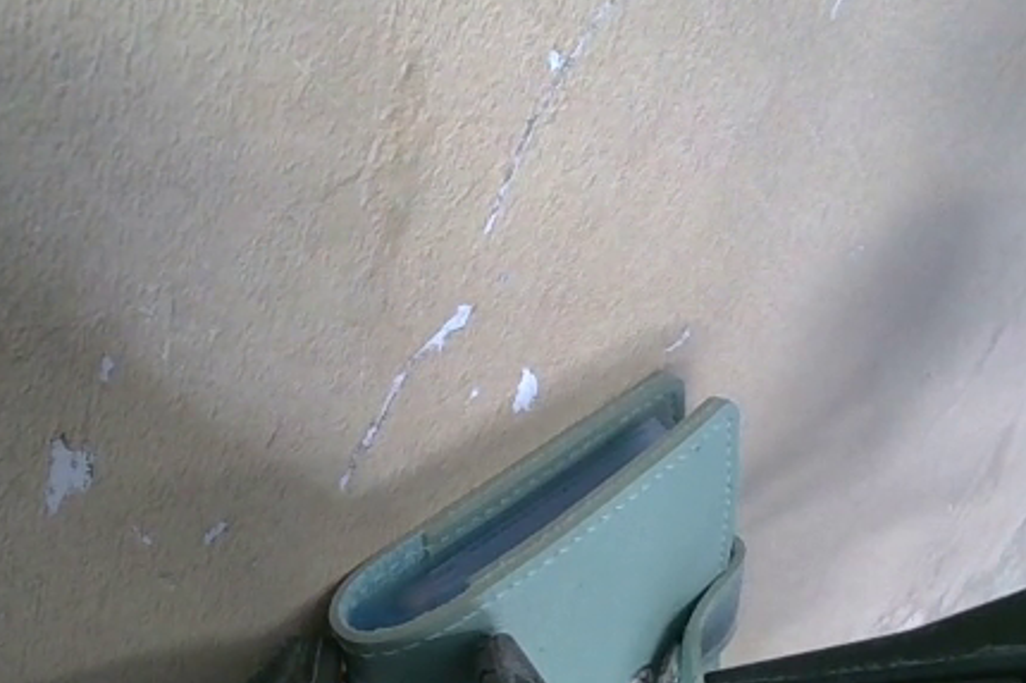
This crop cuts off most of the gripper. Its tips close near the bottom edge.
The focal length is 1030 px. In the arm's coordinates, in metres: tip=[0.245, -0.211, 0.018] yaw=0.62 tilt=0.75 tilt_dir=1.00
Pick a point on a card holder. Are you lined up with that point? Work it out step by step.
Card holder: at (581, 560)
Spot straight below the gripper: (405, 658)
Gap right in the picture ≈ 0.029 m
Gap up in the picture ≈ 0.008 m
Picture right, in the arm's axes = (cos(yaw), sin(yaw)) = (cos(0.62), sin(0.62)) = (0.814, 0.581)
Picture up, in the arm's axes = (-sin(yaw), cos(yaw)) = (-0.581, 0.814)
Move = gap right × picture right + gap up × picture up = 0.029 × (0.814, 0.581) + 0.008 × (-0.581, 0.814) = (0.019, 0.023) m
New position = tip + move = (0.245, -0.211) + (0.019, 0.023) = (0.264, -0.188) m
Distance to move = √(0.019² + 0.023²) = 0.030 m
Lined up (within 0.02 m)? 0.030 ≥ 0.02, so no
